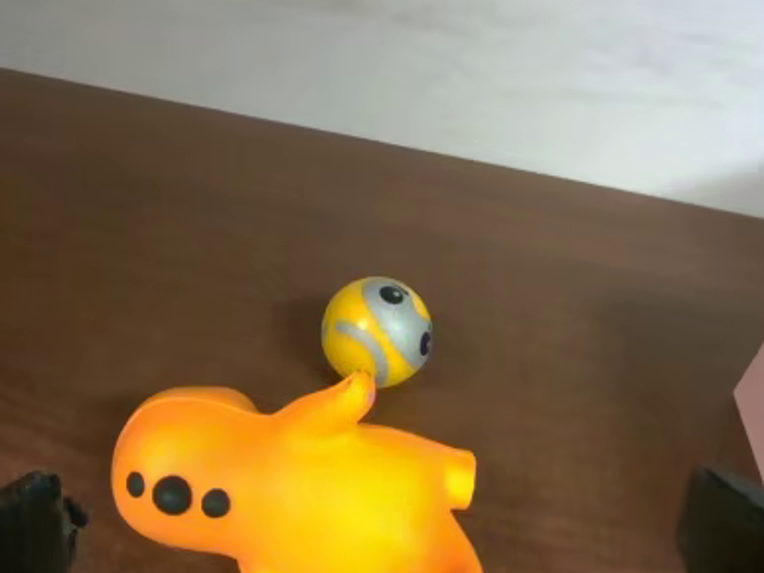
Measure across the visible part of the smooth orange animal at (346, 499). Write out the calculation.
True span ≈ 12.3 cm
Endpoints: (125, 519), (472, 489)
Apparent span = sqrt((472 - 125)^2 + (519 - 489)^2) = 348 px
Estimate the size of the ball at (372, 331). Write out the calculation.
True span ≈ 5.4 cm
Endpoints: (322, 331), (431, 331)
Apparent span = 431 - 322 = 109 px
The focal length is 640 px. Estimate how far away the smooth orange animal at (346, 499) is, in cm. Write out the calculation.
Distance = focal length * true span / apparent span = 640 * 12.3 / 348 = 22.6 cm
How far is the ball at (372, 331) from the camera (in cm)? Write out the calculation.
Distance = focal length * true span / apparent span = 640 * 5.4 / 109 = 31.7 cm
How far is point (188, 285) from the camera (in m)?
0.396
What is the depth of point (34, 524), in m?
0.086
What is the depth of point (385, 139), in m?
0.617
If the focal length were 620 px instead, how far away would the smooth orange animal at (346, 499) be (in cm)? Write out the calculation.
Distance = focal length * true span / apparent span = 620 * 12.3 / 348 = 21.9 cm
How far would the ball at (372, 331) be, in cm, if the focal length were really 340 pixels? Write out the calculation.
Distance = focal length * true span / apparent span = 340 * 5.4 / 109 = 16.8 cm
